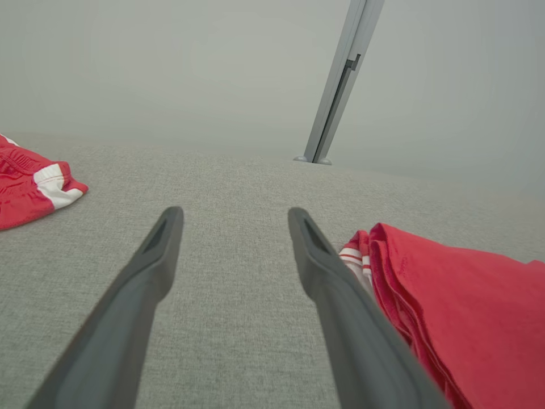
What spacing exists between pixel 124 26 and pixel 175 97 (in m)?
0.174

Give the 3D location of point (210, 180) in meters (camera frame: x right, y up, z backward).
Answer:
(-0.077, 0.030, -0.337)

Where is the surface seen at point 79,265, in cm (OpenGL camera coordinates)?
(-15.0, -4.8, -20.0)

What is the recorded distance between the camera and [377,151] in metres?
0.773

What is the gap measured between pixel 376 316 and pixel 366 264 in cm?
18.1

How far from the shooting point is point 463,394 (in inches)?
6.49

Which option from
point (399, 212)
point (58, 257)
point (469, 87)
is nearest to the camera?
point (58, 257)

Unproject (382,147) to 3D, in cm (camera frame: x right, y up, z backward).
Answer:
(29.4, 15.3, -76.7)

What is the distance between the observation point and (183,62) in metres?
0.585

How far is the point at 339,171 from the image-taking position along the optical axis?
438 mm

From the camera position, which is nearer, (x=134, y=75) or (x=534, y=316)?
(x=534, y=316)

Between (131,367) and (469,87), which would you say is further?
(469,87)

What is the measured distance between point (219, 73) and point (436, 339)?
612 mm

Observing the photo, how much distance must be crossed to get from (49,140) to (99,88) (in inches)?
12.13

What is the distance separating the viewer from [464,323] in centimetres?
19.7

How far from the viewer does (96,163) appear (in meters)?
0.322

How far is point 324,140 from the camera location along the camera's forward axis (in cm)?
74.3

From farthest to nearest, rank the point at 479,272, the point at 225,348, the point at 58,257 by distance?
the point at 479,272 > the point at 58,257 > the point at 225,348

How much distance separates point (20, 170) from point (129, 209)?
129mm

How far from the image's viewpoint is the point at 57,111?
61.7 centimetres

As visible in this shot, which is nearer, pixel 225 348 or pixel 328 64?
pixel 225 348

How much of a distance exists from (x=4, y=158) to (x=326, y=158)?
2.223 feet

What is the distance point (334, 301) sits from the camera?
7.2 centimetres
